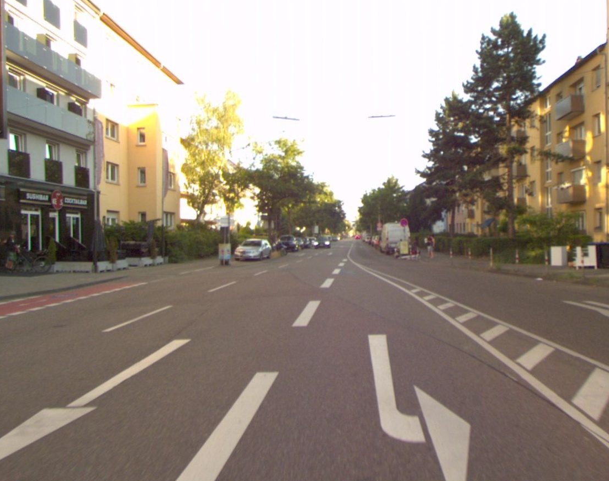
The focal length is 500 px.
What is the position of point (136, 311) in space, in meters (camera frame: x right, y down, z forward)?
(-3.90, 1.67, 12.28)

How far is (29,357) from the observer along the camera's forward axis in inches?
310

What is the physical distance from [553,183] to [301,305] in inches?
1159

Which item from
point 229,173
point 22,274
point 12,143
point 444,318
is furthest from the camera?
point 229,173

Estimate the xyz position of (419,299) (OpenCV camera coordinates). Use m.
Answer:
(2.96, 1.47, 12.43)

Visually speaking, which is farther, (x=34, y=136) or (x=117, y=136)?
(x=117, y=136)

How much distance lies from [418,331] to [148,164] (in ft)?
102

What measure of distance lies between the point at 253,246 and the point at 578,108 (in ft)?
75.0

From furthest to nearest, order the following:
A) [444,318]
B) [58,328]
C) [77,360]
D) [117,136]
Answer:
[117,136] → [58,328] → [444,318] → [77,360]

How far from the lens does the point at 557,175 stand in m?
33.8

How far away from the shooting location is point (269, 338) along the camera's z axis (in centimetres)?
826

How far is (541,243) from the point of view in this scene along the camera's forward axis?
83.4ft

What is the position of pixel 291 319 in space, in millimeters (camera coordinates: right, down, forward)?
(-196, 1557, 9970)

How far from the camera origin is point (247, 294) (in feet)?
47.6

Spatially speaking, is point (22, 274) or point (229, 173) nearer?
point (22, 274)

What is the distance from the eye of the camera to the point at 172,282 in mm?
19763

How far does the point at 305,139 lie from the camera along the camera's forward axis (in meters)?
41.6

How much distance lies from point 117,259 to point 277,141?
65.8ft

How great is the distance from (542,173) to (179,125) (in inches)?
1112

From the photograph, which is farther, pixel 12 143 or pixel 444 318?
pixel 12 143

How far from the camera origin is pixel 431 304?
11.6 m

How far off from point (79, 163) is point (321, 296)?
75.0 feet

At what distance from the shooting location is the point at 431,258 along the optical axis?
3360 cm
